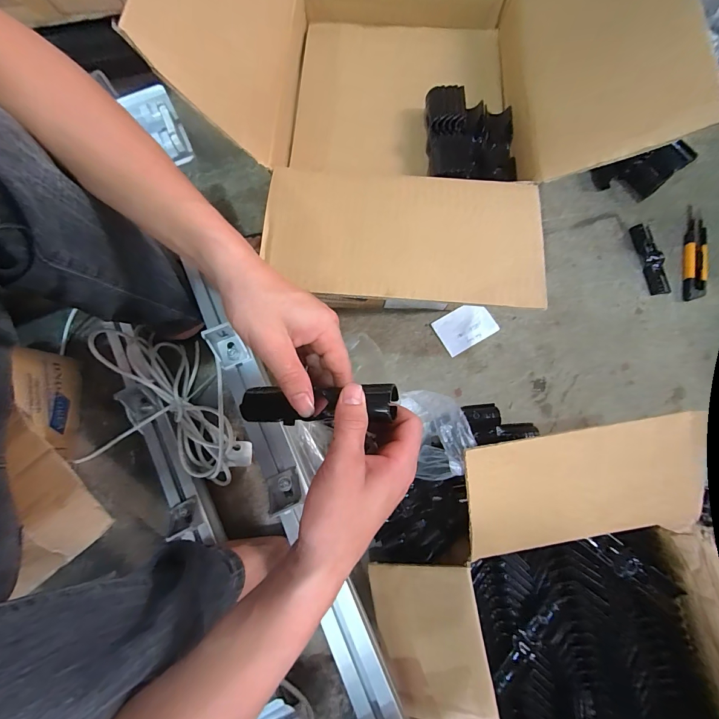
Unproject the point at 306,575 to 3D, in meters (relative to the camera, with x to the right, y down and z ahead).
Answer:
(-0.033, 0.137, 0.221)

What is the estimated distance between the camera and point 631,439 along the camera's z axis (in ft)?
1.212

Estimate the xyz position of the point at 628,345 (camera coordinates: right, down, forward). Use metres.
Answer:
(0.452, -0.022, 0.591)

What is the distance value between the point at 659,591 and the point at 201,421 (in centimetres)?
64.5

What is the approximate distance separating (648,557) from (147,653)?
55.5 centimetres

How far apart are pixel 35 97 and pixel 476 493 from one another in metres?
0.466

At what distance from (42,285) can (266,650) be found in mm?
305

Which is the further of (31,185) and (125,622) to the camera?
(125,622)

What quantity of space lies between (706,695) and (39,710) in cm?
66.4

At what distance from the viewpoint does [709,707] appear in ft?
1.359

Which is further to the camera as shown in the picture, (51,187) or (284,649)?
(51,187)

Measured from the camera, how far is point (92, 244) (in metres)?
0.285

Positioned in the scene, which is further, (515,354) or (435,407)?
(515,354)

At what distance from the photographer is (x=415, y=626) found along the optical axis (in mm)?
407

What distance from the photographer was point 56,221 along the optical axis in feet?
0.806

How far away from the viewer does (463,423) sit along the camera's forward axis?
1.323 ft

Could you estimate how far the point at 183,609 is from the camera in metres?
0.281

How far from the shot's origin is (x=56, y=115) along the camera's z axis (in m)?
0.233

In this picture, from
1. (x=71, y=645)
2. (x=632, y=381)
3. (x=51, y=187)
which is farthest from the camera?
(x=632, y=381)

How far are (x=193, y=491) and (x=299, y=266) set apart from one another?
1.207ft

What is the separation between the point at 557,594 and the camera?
0.436m

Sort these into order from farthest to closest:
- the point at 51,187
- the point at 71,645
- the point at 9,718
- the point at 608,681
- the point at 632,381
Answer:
the point at 632,381 → the point at 608,681 → the point at 51,187 → the point at 71,645 → the point at 9,718

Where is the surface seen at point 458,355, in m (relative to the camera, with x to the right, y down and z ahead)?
(0.166, -0.005, 0.589)
